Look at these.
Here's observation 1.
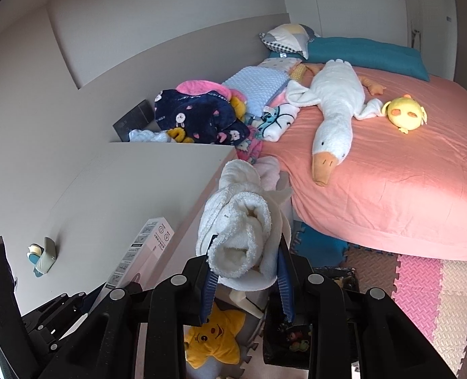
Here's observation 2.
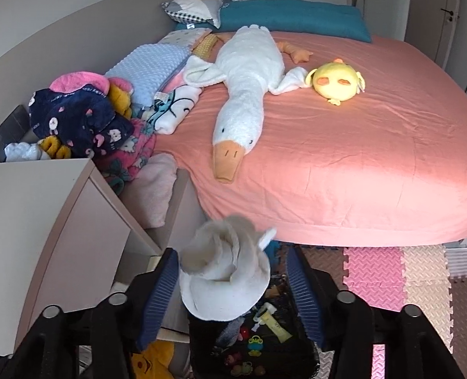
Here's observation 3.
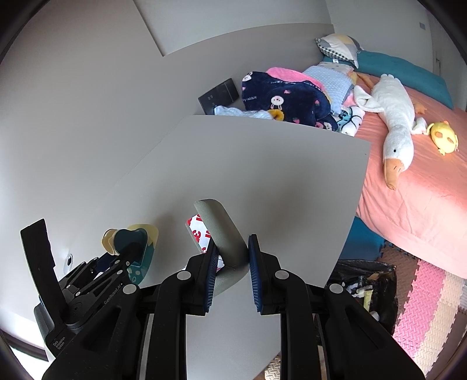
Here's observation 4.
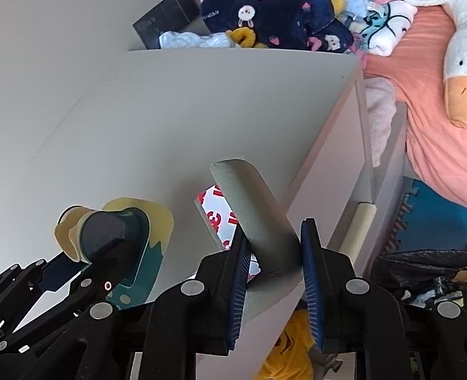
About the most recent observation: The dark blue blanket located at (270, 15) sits 481 millimeters from the camera.
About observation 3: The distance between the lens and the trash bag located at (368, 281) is 606 millimeters.
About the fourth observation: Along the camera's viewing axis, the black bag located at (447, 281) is 666 millimeters out.
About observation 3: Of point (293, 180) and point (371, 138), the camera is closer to point (293, 180).
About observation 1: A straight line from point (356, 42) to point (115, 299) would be 1977 millimeters long.
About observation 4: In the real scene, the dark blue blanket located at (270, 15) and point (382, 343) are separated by 552 millimeters, point to point.
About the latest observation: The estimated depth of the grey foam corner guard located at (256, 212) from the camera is 112 millimeters.
